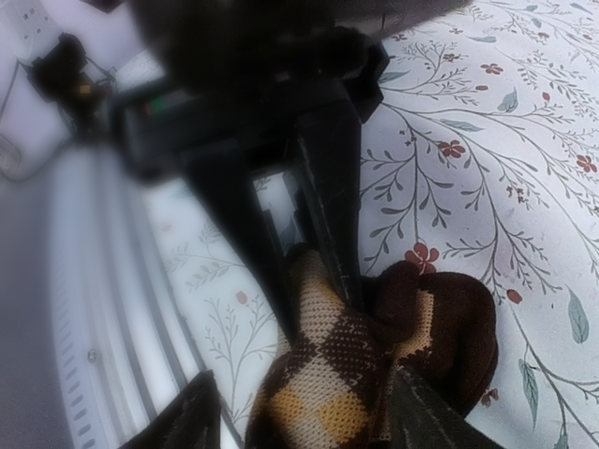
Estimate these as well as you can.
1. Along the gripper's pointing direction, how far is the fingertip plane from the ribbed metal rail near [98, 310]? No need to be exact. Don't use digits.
nine centimetres
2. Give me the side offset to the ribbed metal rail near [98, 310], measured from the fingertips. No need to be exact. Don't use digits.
fifteen centimetres to the left
